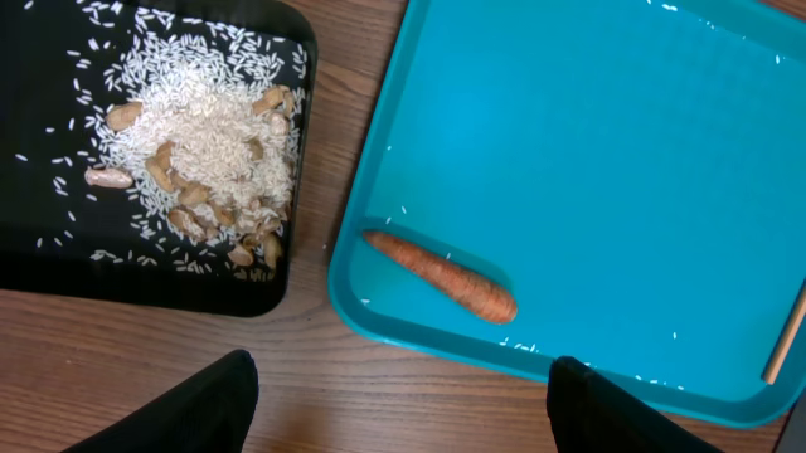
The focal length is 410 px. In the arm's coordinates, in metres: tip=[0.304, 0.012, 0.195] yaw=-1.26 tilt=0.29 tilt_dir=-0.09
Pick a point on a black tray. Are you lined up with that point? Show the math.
Black tray: at (48, 29)
Where the gripper would land: (370, 222)
Error right in the image ≈ -0.193 m
Error up in the image ≈ 0.121 m
Image right, in the arm's axes = (cos(yaw), sin(yaw)) = (cos(-1.26), sin(-1.26)) = (0.306, -0.952)
Image up, in the arm's axes = (-sin(yaw), cos(yaw)) = (0.952, 0.306)
Move = error right · image right + error up · image up = -0.193 · (0.306, -0.952) + 0.121 · (0.952, 0.306) = (0.056, 0.221) m
Goal = tip + move = (0.304, 0.012) + (0.056, 0.221) = (0.360, 0.233) m
Length of the move = √(0.056² + 0.221²) = 0.228 m
Lined up (within 0.02 m)? 0.228 ≥ 0.02, so no
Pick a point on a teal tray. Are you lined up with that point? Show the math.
Teal tray: at (583, 156)
Where the gripper would land: (370, 222)
Error right in the image ≈ 0.155 m
Error up in the image ≈ 0.048 m
Image right, in the arm's axes = (cos(yaw), sin(yaw)) = (cos(-1.26), sin(-1.26)) = (0.306, -0.952)
Image up, in the arm's axes = (-sin(yaw), cos(yaw)) = (0.952, 0.306)
Move = error right · image right + error up · image up = 0.155 · (0.306, -0.952) + 0.048 · (0.952, 0.306) = (0.093, -0.133) m
Goal = tip + move = (0.304, 0.012) + (0.093, -0.133) = (0.397, -0.121) m
Length of the move = √(0.093² + (-0.133)²) = 0.162 m
Lined up (within 0.02 m)? 0.162 ≥ 0.02, so no
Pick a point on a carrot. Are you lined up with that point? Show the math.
Carrot: at (466, 287)
Where the gripper would land: (370, 222)
Error right in the image ≈ 0.066 m
Error up in the image ≈ -0.042 m
Image right, in the arm's axes = (cos(yaw), sin(yaw)) = (cos(-1.26), sin(-1.26)) = (0.306, -0.952)
Image up, in the arm's axes = (-sin(yaw), cos(yaw)) = (0.952, 0.306)
Move = error right · image right + error up · image up = 0.066 · (0.306, -0.952) + (-0.042) · (0.952, 0.306) = (-0.020, -0.076) m
Goal = tip + move = (0.304, 0.012) + (-0.020, -0.076) = (0.284, -0.064) m
Length of the move = √((-0.020)² + (-0.076)²) = 0.079 m
Lined up (within 0.02 m)? 0.079 ≥ 0.02, so no
